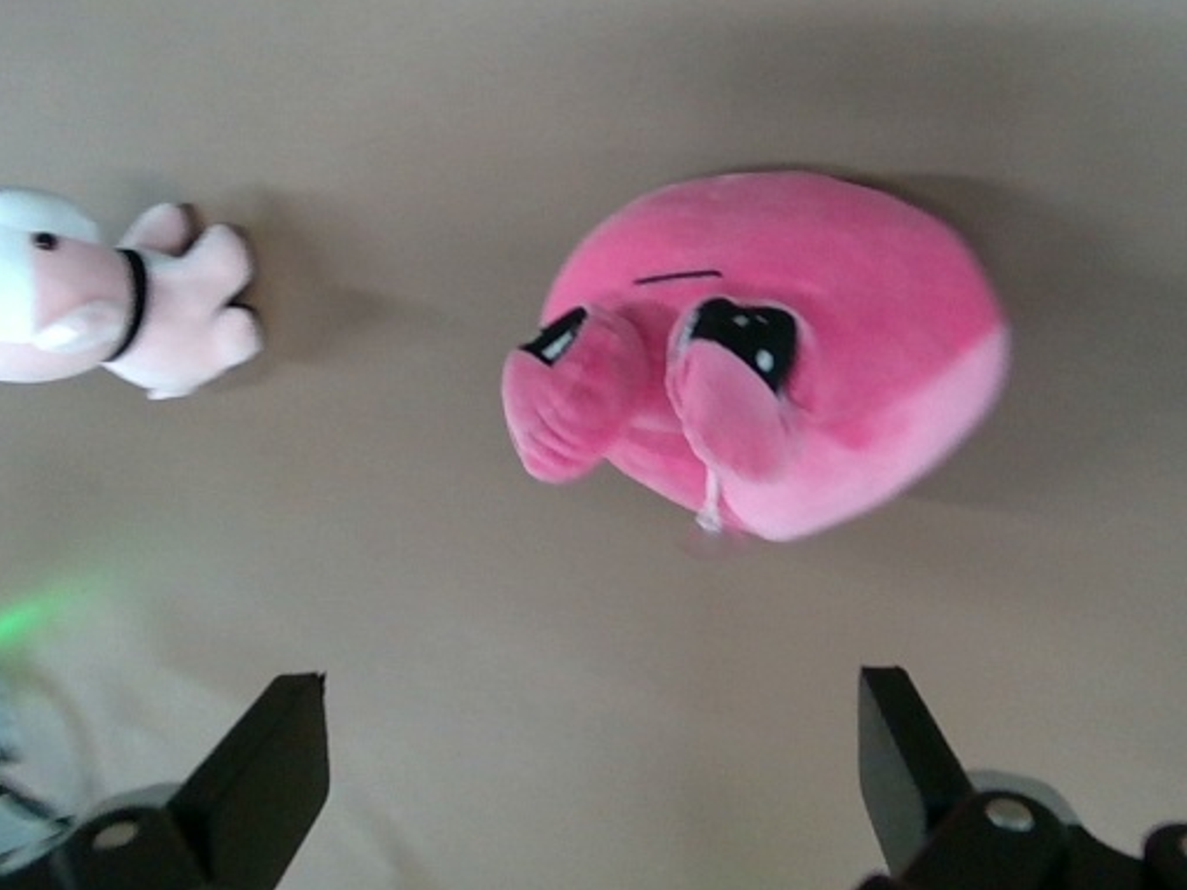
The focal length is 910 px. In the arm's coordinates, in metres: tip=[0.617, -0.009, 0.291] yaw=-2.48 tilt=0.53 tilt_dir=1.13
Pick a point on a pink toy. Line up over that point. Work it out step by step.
Pink toy: at (774, 346)
Spot straight below the gripper: (821, 413)
Error right in the picture ≈ -0.010 m
Error up in the picture ≈ 0.024 m
Picture right, in the arm's axes = (cos(yaw), sin(yaw)) = (cos(-2.48), sin(-2.48)) = (-0.789, -0.614)
Picture up, in the arm's axes = (-sin(yaw), cos(yaw)) = (0.614, -0.789)
Move = error right · picture right + error up · picture up = -0.010 · (-0.789, -0.614) + 0.024 · (0.614, -0.789) = (0.023, -0.013) m
Goal = tip + move = (0.617, -0.009) + (0.023, -0.013) = (0.640, -0.022) m
Distance to move = √(0.023² + (-0.013)²) = 0.026 m
Lined up before moving (within 0.02 m)? 0.026 ≥ 0.02, so no
